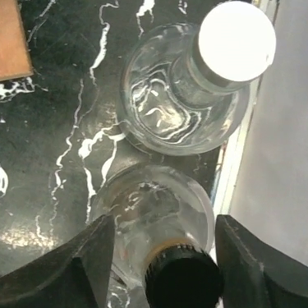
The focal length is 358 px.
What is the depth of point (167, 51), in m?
0.22
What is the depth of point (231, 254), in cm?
10.8
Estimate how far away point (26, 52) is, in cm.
34.4
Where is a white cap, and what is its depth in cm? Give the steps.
Pixel: (235, 31)
Opposite edges: (236, 1), (236, 81)
Size in the image = 81 - 1 = 80 px
Physical size ≈ 3.2 cm
Distance from the camera = focal length × physical size / size in the image = 358 × 3.2 / 80 = 14.3 cm
